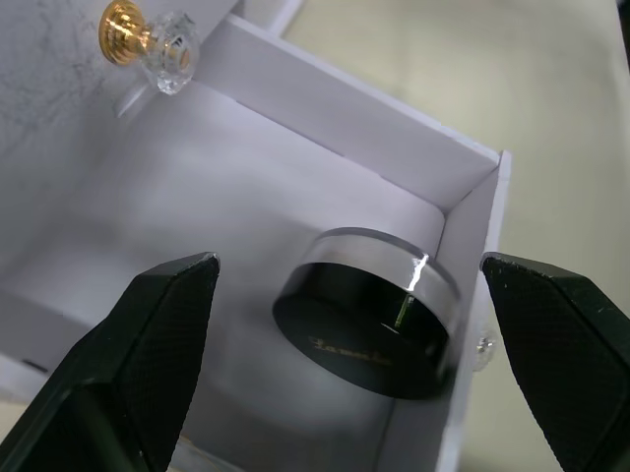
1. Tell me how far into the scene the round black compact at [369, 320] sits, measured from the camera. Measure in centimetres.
Depth: 10.1 cm.
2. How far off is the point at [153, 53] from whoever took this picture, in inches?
3.6 in or so.
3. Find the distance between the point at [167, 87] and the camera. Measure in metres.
Estimated at 0.100 m.
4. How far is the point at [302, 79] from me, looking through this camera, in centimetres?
15.9 cm or so.
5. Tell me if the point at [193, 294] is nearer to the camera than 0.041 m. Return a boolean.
False
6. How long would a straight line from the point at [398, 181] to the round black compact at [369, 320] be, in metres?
My estimate is 0.097 m.
